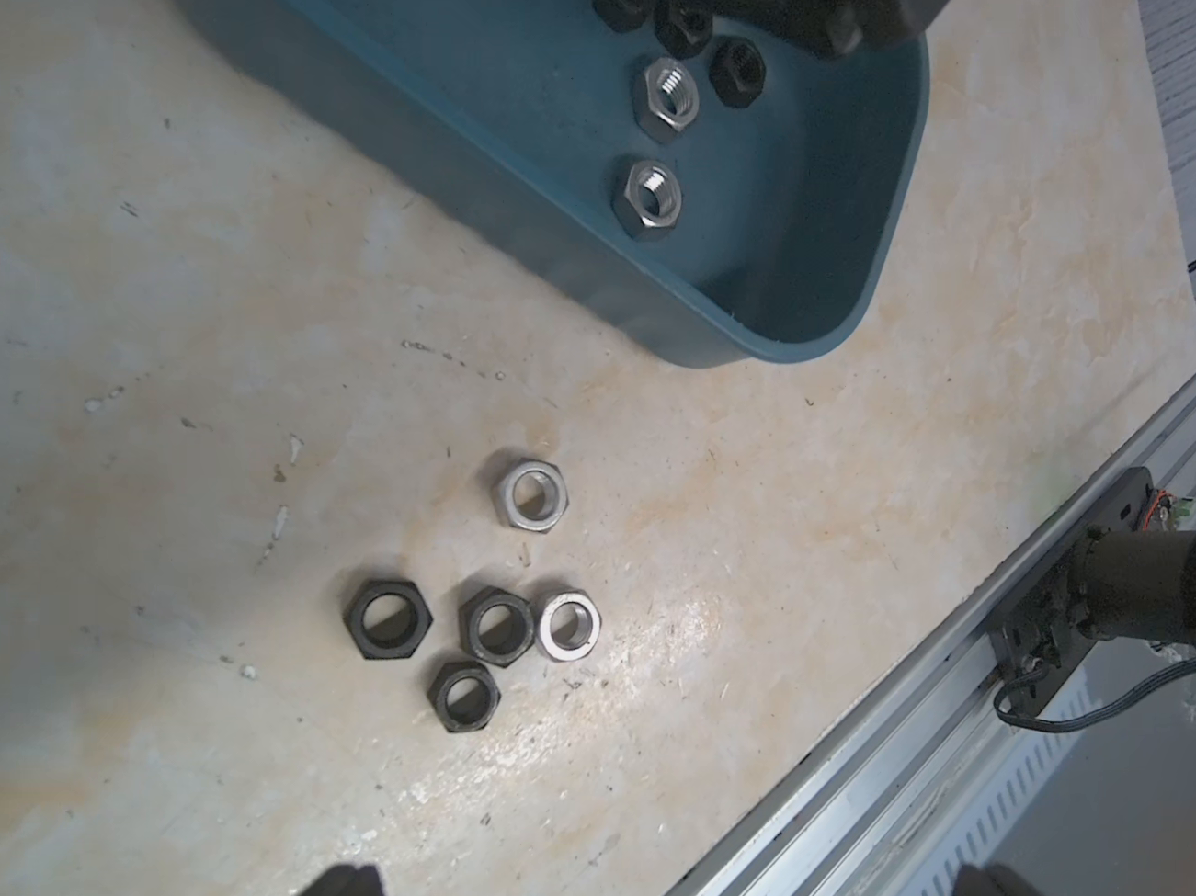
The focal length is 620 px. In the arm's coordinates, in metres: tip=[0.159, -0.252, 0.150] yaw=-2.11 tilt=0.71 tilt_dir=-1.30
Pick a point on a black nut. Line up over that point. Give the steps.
Black nut: pixel (385, 643)
Spot straight below the gripper: (453, 705)
Offset right in the image ~ -0.020 m
Offset up in the image ~ 0.020 m
Image right, in the arm's axes = (cos(yaw), sin(yaw)) = (cos(-2.11), sin(-2.11)) = (-0.513, -0.858)
Image up, in the arm's axes = (-sin(yaw), cos(yaw)) = (0.858, -0.513)
Move = offset right * image right + offset up * image up = -0.020 * (-0.513, -0.858) + 0.020 * (0.858, -0.513) = (0.027, 0.007) m
New position = tip + move = (0.159, -0.252) + (0.027, 0.007) = (0.186, -0.245) m
Length of the move = sqrt(0.027**2 + 0.007**2) = 0.028 m
Lined up already (within 0.02 m)? 0.028 >= 0.02, so no
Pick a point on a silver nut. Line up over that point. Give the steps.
Silver nut: pixel (667, 96)
Spot straight below the gripper: (453, 705)
Offset right in the image ~ 0.082 m
Offset up in the image ~ 0.218 m
Image right, in the arm's axes = (cos(yaw), sin(yaw)) = (cos(-2.11), sin(-2.11)) = (-0.513, -0.858)
Image up, in the arm's axes = (-sin(yaw), cos(yaw)) = (0.858, -0.513)
Move = offset right * image right + offset up * image up = 0.082 * (-0.513, -0.858) + 0.218 * (0.858, -0.513) = (0.145, -0.182) m
New position = tip + move = (0.159, -0.252) + (0.145, -0.182) = (0.304, -0.434) m
Length of the move = sqrt(0.145**2 + (-0.182)**2) = 0.233 m
Lined up already (within 0.02 m)? 0.233 >= 0.02, so no
